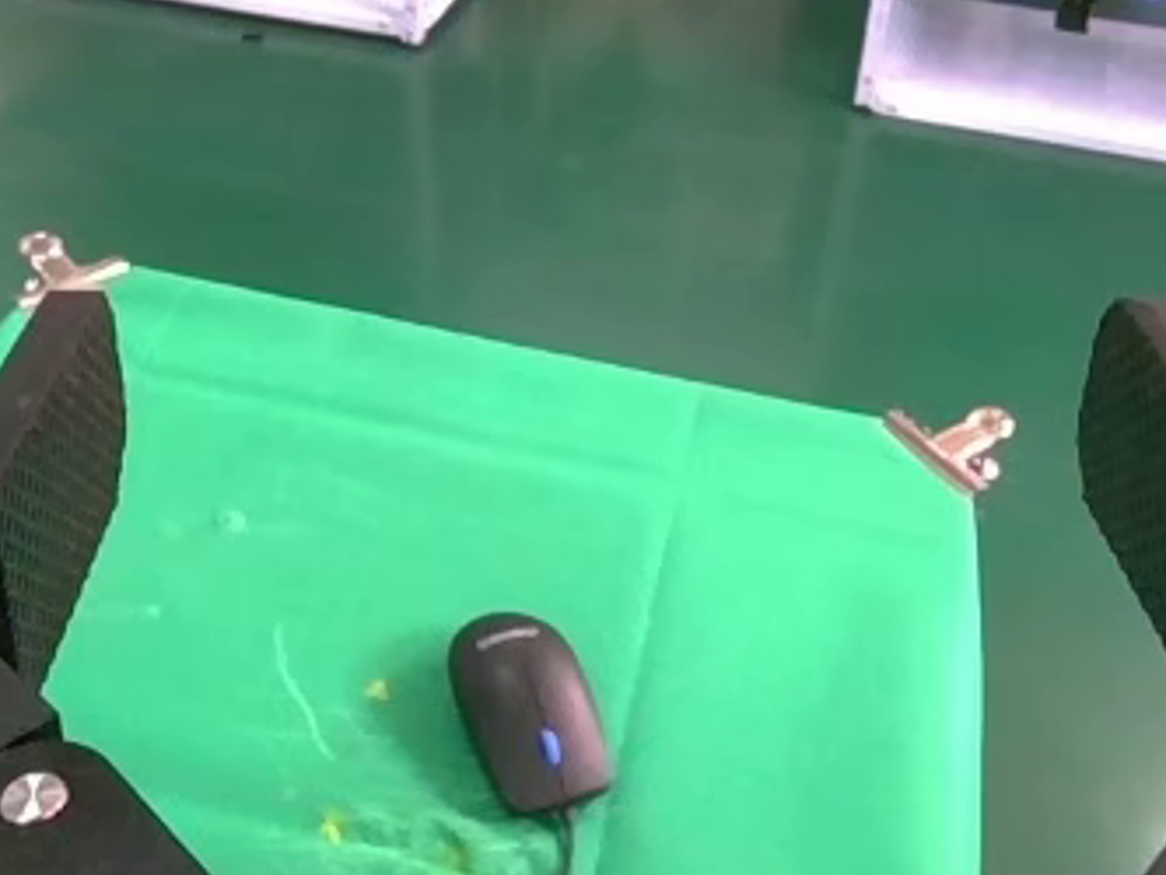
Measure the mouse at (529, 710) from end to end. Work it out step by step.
Actual size ≈ 9.3 cm
Edge pixels: (489, 617), (572, 811)
Apparent size = √((572 - 489)² + (811 - 617)²) = 211 px
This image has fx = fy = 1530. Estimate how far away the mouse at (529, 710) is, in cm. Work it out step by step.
Depth = focal length × actual size / apparent size = 1530 × 9.3 / 211 = 67.4 cm
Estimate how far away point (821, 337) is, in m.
1.95
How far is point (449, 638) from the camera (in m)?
0.73
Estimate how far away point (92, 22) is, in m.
2.60
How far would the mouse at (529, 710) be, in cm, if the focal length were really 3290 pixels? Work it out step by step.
Depth = focal length × actual size / apparent size = 3290 × 9.3 / 211 = 145.0 cm
